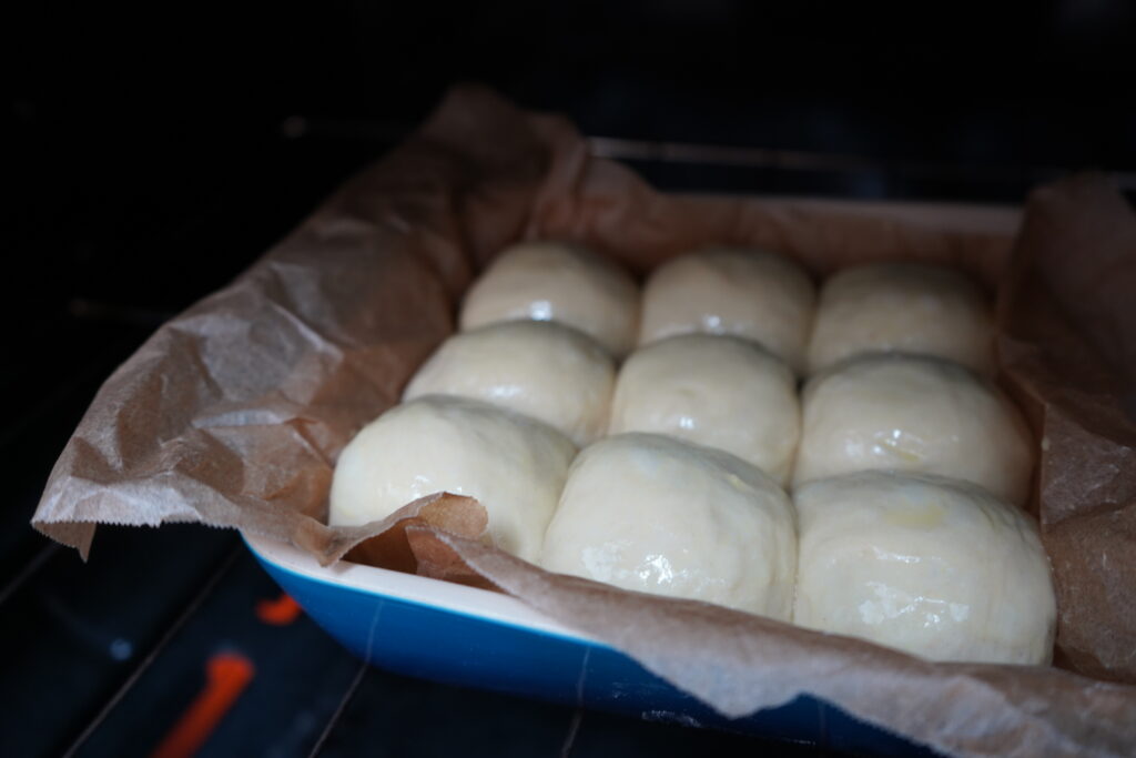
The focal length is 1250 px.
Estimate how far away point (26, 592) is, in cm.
40.9
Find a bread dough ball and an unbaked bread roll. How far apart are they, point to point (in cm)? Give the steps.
Bread dough ball: at (675, 525), depth ~ 36.0 cm
Unbaked bread roll: at (923, 567), depth ~ 35.2 cm
Gap across the image ~ 7.0 cm
Depth gap = 36.0 - 35.2 = 0.8 cm
Total distance = sqrt(gap across the image**2 + depth gap**2) = sqrt(7.0**2 + 0.8**2) = 7.0 cm
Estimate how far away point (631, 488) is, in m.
0.371
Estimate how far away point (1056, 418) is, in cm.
39.6
